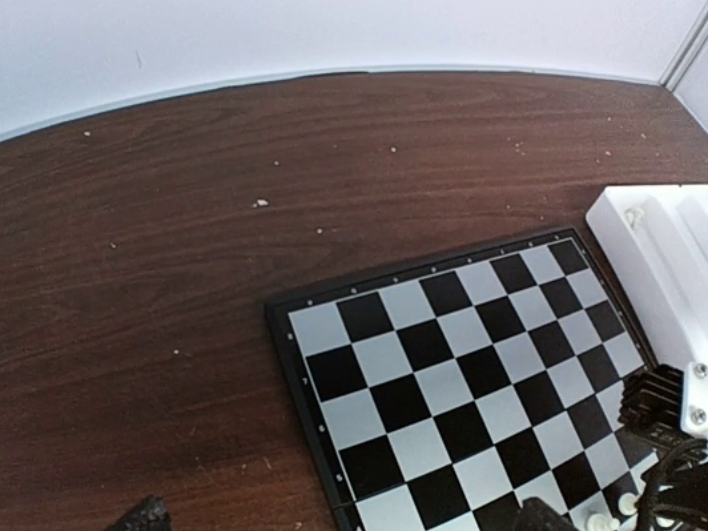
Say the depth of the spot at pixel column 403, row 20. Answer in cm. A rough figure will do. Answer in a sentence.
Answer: That's 48 centimetres.
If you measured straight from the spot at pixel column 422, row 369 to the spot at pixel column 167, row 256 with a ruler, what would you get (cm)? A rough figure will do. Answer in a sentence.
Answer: It comes to 21 centimetres.
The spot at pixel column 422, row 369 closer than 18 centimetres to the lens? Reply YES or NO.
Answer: NO
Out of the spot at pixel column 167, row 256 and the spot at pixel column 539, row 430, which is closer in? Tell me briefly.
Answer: The spot at pixel column 539, row 430.
